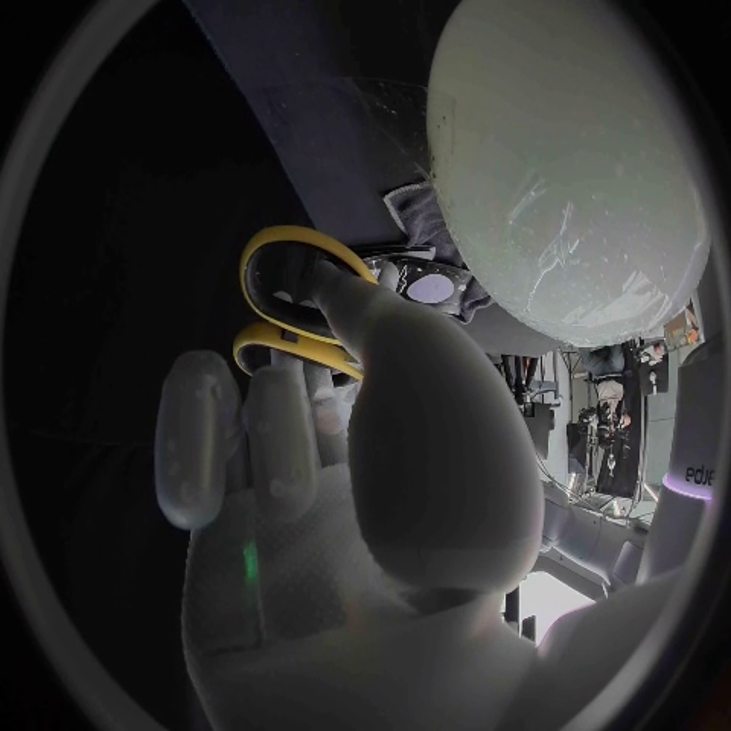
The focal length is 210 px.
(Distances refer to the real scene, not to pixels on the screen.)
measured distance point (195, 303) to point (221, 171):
0.25 meters.
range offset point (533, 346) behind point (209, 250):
0.20 meters.
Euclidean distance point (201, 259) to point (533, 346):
0.94 meters.
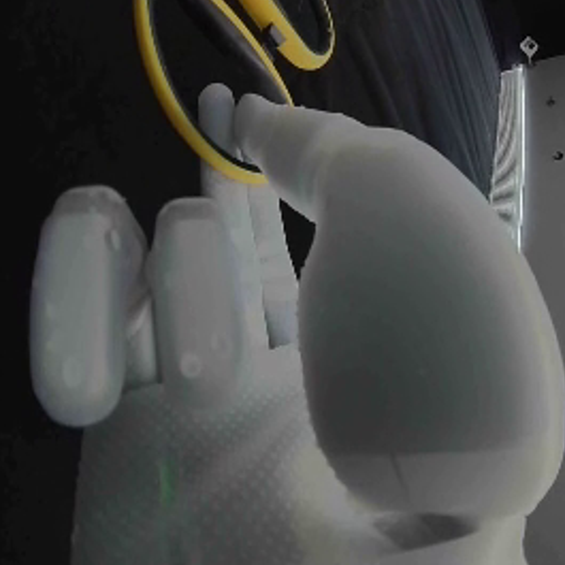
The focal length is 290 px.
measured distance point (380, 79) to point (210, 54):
0.53 meters.
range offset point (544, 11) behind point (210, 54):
0.82 meters.
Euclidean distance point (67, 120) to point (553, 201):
2.05 meters.
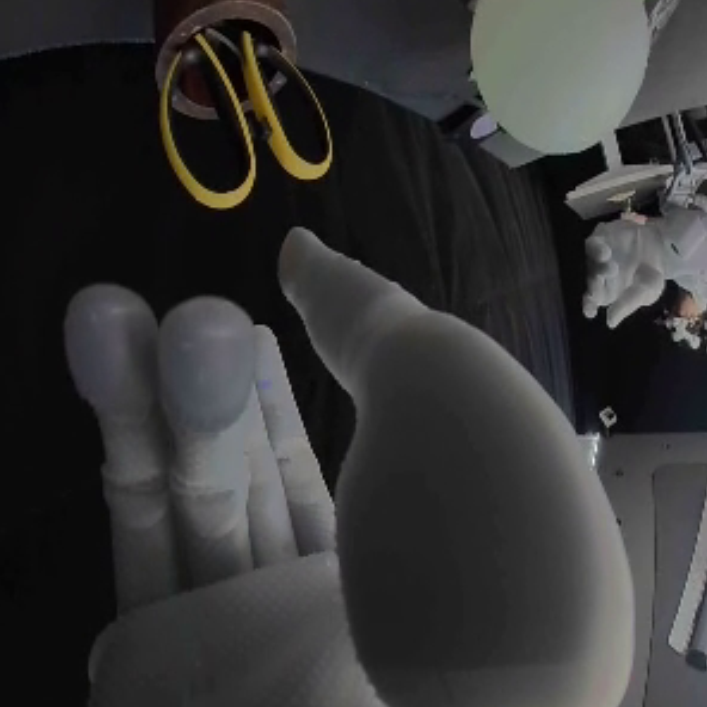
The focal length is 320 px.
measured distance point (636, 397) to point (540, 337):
1.43 meters.
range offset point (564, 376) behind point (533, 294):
0.54 meters.
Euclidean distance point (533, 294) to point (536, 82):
1.83 meters.
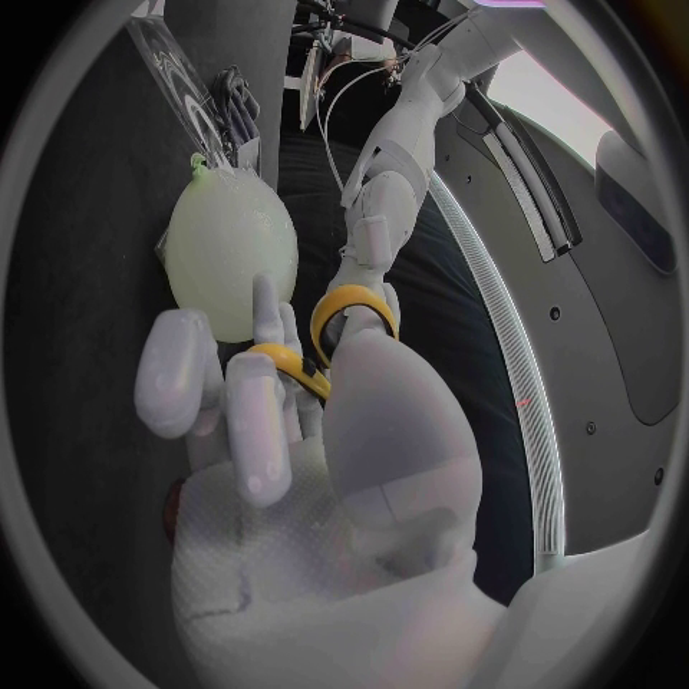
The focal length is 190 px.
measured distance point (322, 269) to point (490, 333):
1.28 meters.
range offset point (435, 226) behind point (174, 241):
1.51 meters.
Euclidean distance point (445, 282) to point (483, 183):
1.02 meters.
